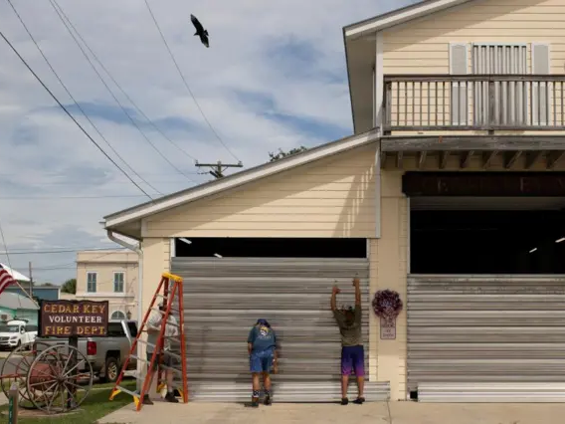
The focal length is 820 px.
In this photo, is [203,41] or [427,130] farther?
[203,41]

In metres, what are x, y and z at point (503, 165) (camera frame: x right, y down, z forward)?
(3.69, -0.77, 13.68)

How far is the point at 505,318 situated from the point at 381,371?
87.2 inches

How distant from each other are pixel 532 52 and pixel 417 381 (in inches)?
240

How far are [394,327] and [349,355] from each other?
3.13 feet

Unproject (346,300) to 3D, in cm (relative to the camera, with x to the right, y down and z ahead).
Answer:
(107, 146, 1359)

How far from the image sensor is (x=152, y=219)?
13.9 metres

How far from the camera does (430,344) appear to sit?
1345 centimetres

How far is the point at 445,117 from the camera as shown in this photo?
45.2 ft

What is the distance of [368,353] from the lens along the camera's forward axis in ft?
44.2

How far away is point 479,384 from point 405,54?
5.82 m

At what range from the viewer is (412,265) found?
21.2 metres

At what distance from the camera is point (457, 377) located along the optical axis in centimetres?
1335

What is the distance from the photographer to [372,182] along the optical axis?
45.2 ft

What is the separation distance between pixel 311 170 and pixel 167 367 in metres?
4.05

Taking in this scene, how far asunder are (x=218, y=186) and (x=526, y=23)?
6.22 meters

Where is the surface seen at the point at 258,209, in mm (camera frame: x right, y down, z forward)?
(-412, -42, 13793)

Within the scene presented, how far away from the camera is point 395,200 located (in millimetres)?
13769

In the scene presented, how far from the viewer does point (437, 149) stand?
12.9m

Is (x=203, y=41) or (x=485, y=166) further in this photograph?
(x=203, y=41)

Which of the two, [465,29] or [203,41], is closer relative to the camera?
[465,29]
